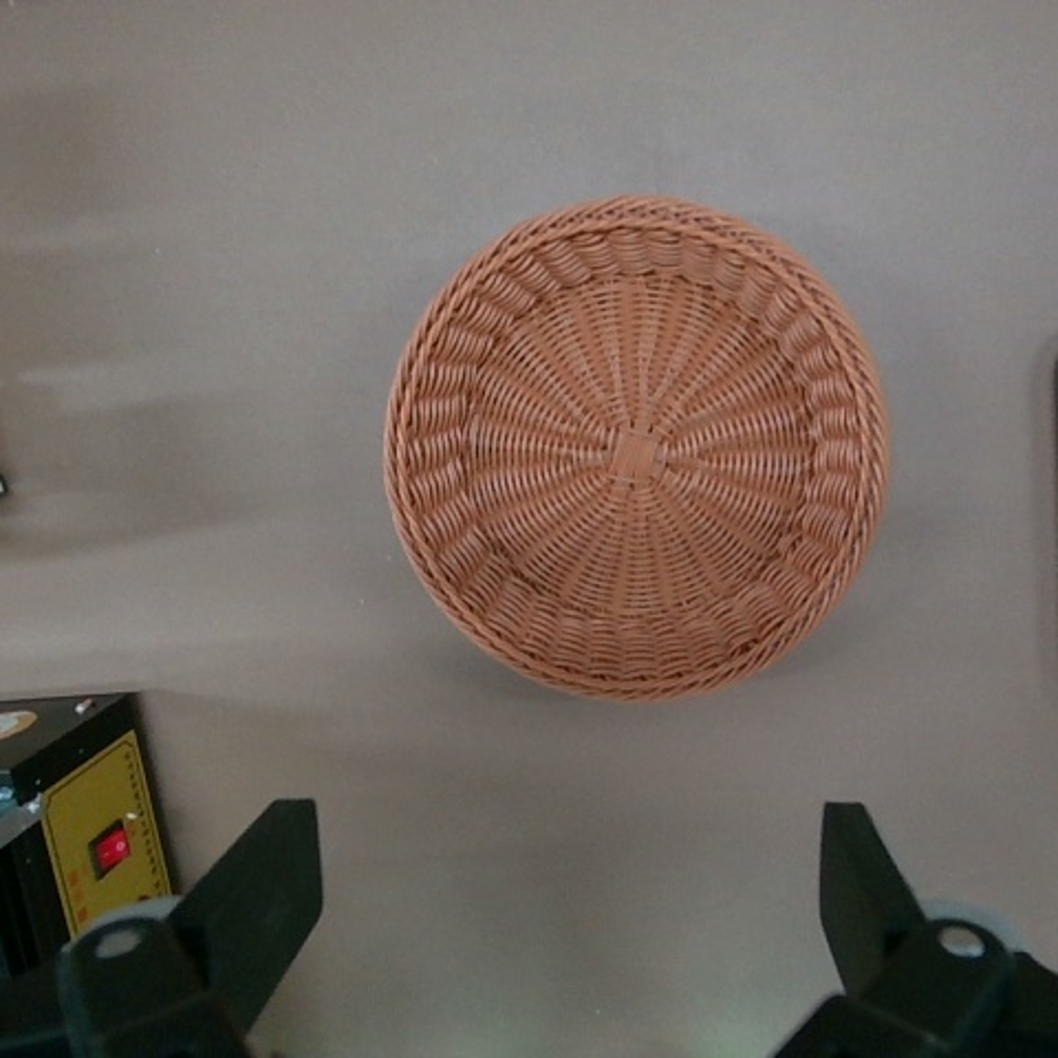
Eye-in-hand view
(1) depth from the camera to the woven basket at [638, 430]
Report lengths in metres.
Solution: It's 0.533 m away.
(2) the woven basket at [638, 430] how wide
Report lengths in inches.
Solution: Around 11.4 in across.
